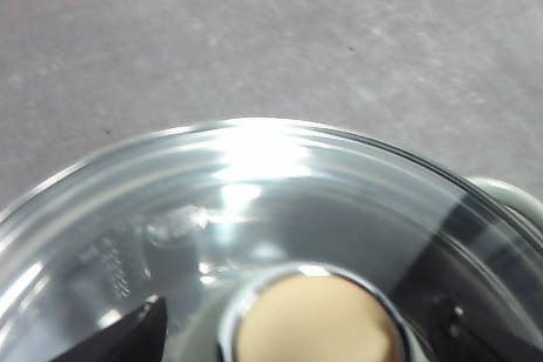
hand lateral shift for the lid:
2 inches to the left
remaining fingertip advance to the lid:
4 inches
